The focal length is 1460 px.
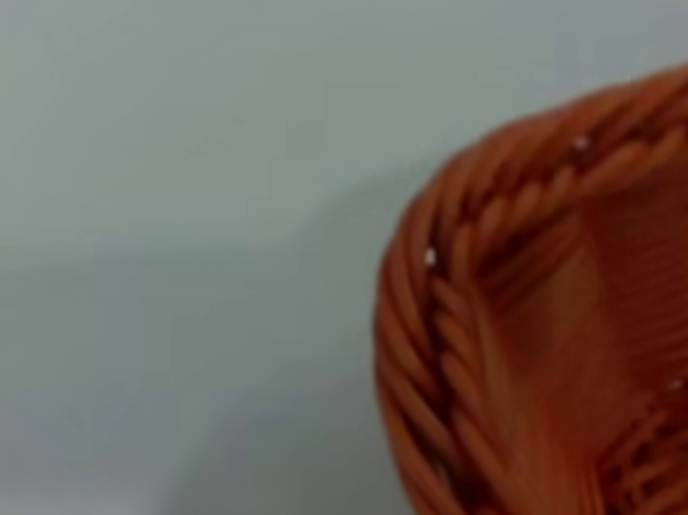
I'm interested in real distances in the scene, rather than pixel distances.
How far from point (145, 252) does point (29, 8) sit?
0.240 ft

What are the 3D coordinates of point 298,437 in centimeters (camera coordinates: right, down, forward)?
(-1.0, 3.9, 31.6)

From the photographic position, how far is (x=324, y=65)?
34.2 cm

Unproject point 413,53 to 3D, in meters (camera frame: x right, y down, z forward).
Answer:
(0.016, -0.047, 0.339)

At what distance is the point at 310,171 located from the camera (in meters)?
0.33

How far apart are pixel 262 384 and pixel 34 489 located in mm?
55

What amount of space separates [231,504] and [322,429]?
0.082ft

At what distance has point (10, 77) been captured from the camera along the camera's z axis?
353 millimetres

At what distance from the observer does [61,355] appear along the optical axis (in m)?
0.33

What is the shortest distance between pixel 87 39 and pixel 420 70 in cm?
8.3

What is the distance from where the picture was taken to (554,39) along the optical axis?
1.091 feet

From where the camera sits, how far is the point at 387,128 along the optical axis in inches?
13.12

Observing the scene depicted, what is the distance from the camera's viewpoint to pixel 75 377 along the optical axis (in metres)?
0.33

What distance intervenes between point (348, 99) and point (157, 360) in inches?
2.94

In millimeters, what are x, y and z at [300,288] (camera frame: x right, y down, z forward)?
(-10, 7, 326)

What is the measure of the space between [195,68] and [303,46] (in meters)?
0.03

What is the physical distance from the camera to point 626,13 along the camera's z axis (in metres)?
0.33

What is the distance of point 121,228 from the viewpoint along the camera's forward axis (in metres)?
0.34
